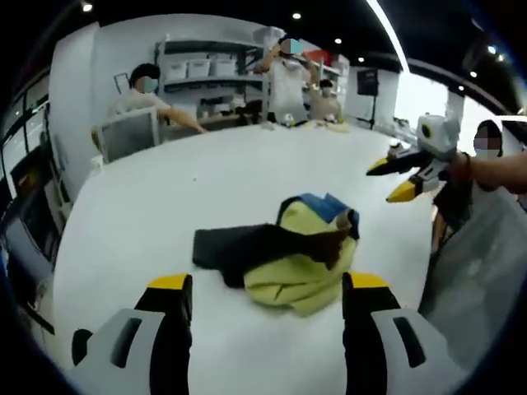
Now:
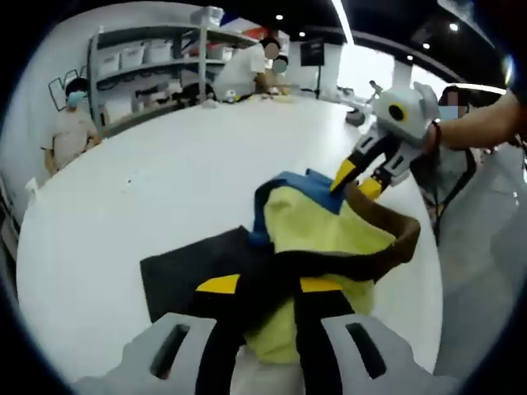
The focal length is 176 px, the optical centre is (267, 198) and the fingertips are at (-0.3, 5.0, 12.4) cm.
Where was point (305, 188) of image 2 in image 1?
[315, 205]
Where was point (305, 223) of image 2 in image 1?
[305, 227]
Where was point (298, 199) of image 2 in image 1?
[304, 210]
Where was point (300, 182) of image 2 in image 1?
[314, 201]
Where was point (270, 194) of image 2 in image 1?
[289, 205]
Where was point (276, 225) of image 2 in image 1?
[286, 224]
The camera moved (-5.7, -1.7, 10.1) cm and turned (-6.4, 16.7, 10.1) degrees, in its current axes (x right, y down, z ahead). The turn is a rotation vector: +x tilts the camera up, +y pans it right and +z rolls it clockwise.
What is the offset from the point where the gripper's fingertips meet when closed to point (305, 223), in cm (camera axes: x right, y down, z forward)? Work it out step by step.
Same point in image 1: (305, 227)
Lens distortion: small
Corrected for the turn = (305, 227) rotated by (6.4, -16.7, -10.1) degrees = (256, 204)
Parallax in x = 256 - 305 = -49 px
Pixels from centre = 256 - 267 = -11 px
Depth = (focal length · move right - pixels from centre · move ahead) / parallax = (176 · (-5.7) - (-11) · 10.1) / (-49) = (-1003.2 - (-111.1)) / (-49) = -892.1 / (-49) = 18.2 cm
Right of the camera = (x - centre x) · depth / focal length = (305 - 267) · 18.2 / 176 = 3.9 cm
Down from the camera = (y - centre y) · depth / focal length = (223 - 198) · 18.2 / 176 = 2.6 cm
From the fingertips = (right, down, depth) - fingertips = (3.9, 2.6, 18.2) - (-0.3, 5.0, 12.4) = (4.2, -2.4, 5.8) cm
If I closed now, would that point be between the fingertips? no
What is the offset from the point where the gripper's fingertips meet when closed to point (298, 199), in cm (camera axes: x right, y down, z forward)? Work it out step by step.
Same point in image 1: (304, 210)
Lens distortion: small
Corrected for the turn = (304, 210) rotated by (6.4, -16.7, -10.1) degrees = (252, 188)
Parallax in x = 252 - 298 = -46 px
Pixels from centre = 252 - 267 = -15 px
Depth = (focal length · move right - pixels from centre · move ahead) / parallax = (176 · (-5.7) - (-15) · 10.1) / (-46) = (-1003.2 - (-151.5)) / (-46) = -851.7 / (-46) = 18.5 cm
Right of the camera = (x - centre x) · depth / focal length = (298 - 267) · 18.5 / 176 = 3.3 cm
Down from the camera = (y - centre y) · depth / focal length = (199 - 198) · 18.5 / 176 = 0.1 cm
From the fingertips = (right, down, depth) - fingertips = (3.3, 0.1, 18.5) - (-0.3, 5.0, 12.4) = (3.6, -4.9, 6.1) cm
If I closed now, would that point be between the fingertips? no
